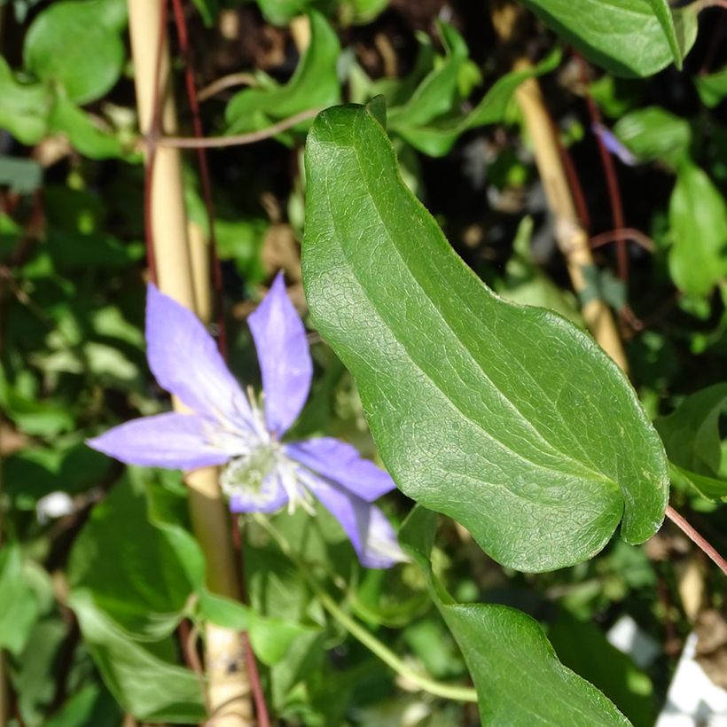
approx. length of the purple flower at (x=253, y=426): 7.2 cm
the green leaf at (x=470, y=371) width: 3.7 cm
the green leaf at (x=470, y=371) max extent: 8.6 cm
